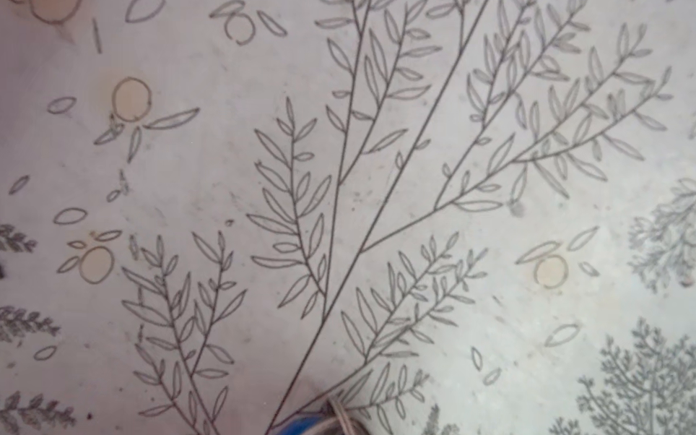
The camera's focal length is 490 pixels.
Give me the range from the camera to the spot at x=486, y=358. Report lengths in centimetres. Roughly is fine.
11 cm.
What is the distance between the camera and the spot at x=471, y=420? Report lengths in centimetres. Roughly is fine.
11 cm.
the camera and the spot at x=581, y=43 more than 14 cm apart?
No.
